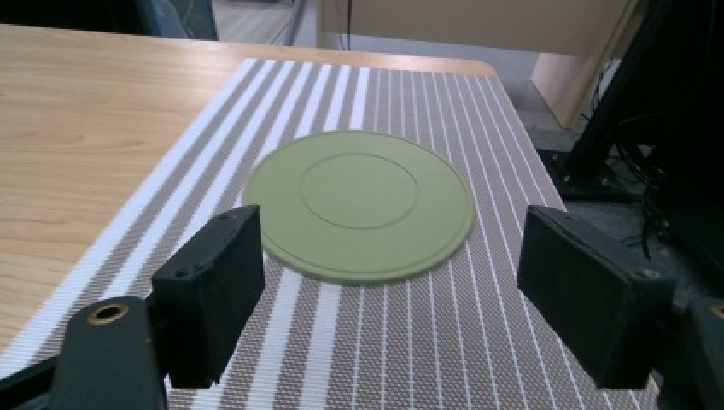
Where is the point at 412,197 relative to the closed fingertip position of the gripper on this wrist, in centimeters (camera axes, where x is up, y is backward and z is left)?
(1.2, -14.9, -2.7)

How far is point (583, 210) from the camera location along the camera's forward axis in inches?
51.19

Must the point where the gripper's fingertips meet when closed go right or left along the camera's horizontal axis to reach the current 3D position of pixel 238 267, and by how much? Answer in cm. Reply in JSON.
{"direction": "left", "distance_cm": 3.6}

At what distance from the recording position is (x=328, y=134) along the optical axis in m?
0.319

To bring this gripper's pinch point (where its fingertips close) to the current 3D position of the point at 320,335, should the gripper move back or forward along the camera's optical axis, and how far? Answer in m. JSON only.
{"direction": "forward", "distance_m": 0.073}

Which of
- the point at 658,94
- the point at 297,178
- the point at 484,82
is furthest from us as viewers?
the point at 658,94

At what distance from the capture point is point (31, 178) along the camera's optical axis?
26.3cm

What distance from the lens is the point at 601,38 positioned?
4.849ft

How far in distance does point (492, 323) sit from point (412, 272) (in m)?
0.050

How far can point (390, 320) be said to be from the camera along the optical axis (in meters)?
0.193

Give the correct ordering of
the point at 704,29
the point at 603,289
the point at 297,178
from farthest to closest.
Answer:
1. the point at 704,29
2. the point at 297,178
3. the point at 603,289

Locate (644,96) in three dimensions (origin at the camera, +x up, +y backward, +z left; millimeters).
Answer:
(341, -1161, -893)

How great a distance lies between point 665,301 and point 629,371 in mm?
15

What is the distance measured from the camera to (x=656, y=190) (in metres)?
1.211

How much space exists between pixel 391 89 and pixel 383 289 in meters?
0.261

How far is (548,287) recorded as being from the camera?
8.7 centimetres

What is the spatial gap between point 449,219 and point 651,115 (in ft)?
4.289

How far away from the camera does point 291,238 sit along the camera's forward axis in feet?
0.744

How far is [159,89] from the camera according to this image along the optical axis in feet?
1.237

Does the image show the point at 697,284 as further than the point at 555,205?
Yes

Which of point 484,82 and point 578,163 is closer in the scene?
point 484,82

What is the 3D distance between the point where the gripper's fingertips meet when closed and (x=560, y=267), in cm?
4.7

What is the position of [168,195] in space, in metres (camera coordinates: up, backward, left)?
(0.006, -0.256, 0.133)

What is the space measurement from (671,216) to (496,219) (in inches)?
48.08

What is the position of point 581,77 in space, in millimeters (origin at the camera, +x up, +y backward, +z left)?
(554, -1608, -961)

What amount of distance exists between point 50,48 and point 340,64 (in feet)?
1.138

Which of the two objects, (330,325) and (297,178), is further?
(297,178)
